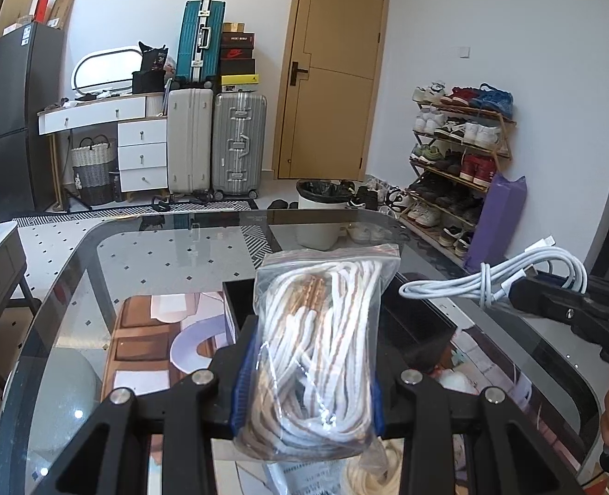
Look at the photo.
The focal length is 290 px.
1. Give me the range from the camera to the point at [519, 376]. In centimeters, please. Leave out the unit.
24.3
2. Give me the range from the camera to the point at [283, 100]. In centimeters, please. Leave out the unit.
215.3
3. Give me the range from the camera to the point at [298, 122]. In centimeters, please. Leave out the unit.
229.6
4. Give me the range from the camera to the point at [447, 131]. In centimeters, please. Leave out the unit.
142.5
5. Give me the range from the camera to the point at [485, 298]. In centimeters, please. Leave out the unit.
13.9
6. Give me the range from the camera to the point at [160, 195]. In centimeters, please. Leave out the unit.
171.2
